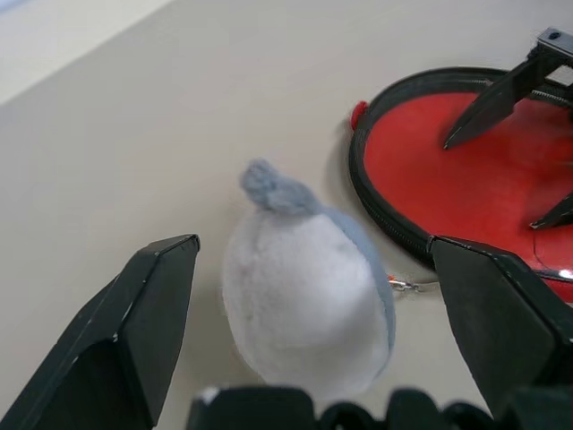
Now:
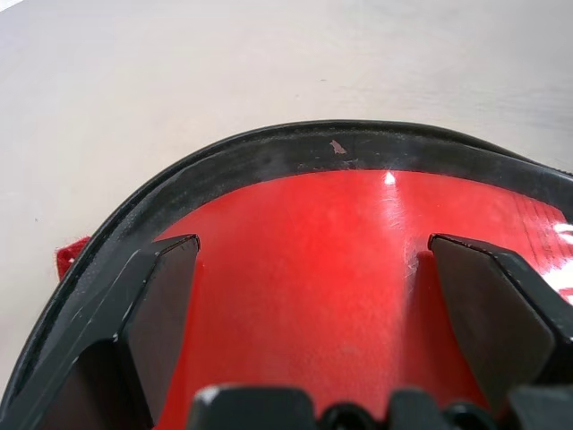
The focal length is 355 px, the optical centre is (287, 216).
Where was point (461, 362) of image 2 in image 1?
[521, 218]
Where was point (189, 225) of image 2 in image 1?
[402, 143]
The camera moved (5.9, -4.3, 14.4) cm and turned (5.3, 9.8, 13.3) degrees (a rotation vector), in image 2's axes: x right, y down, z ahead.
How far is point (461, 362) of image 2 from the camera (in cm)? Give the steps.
In image 1: (521, 218)
Lens distortion: small
With the camera's turn undone = (521, 218) rotated by (-5.3, -9.8, -13.3) degrees = (441, 207)
Parallax in y = 207 − 362 = -155 px
Pixels from centre = 207 − 216 = -9 px
Depth = (focal length × move down − pixels from centre × move ahead) ÷ parallax = (355 × (-4.3) − (-9) × 14.4) ÷ (-155) = (-1526.5 − (-129.6)) ÷ (-155) = -1396.9 ÷ (-155) = 9.0 cm
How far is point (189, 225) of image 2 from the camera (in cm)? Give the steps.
In image 1: (402, 143)
Lens distortion: small
With the camera's turn undone = (402, 143) rotated by (-5.3, -9.8, -13.3) degrees = (322, 162)
Parallax in x = 322 − 189 = 133 px
Pixels from centre = 322 − 287 = 35 px
Depth = (focal length × move right − pixels from centre × move ahead) ÷ parallax = (355 × 5.9 − 35 × 14.4) ÷ 133 = (2094.5 − 504) ÷ 133 = 1590.5 ÷ 133 = 12.0 cm
